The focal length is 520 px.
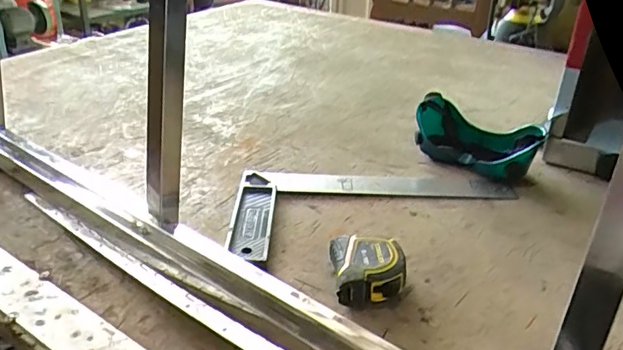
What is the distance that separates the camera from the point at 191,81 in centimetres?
107.2

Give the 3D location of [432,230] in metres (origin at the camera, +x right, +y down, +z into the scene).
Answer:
(0.142, 0.065, 0.610)

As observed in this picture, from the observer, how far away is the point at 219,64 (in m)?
1.24

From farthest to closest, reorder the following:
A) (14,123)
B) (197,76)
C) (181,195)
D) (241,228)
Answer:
(197,76), (14,123), (181,195), (241,228)

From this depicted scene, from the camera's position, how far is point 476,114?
918 mm

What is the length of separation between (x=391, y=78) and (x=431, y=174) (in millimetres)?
429

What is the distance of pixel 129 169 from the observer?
720 millimetres

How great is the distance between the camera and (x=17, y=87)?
3.115 ft

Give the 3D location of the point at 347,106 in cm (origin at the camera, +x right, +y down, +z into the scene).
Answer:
(6.7, -12.5, 95.7)

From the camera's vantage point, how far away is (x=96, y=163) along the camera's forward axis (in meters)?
0.73

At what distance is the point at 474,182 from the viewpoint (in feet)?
2.35

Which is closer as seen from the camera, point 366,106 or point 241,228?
point 241,228

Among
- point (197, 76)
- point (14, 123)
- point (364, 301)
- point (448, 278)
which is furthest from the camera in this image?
point (197, 76)

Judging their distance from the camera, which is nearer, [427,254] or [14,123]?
[427,254]

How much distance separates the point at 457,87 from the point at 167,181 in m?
0.66

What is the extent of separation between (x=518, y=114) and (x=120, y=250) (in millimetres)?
726

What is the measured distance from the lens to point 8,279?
1.669ft

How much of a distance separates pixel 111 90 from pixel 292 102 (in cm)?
34.6

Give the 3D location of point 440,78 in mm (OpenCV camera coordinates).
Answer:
(280, -210, 1129)

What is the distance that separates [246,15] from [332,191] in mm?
1280

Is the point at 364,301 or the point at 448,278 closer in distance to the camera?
the point at 364,301

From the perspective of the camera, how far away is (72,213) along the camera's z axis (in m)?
0.60

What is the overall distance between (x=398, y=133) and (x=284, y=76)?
34.5 cm
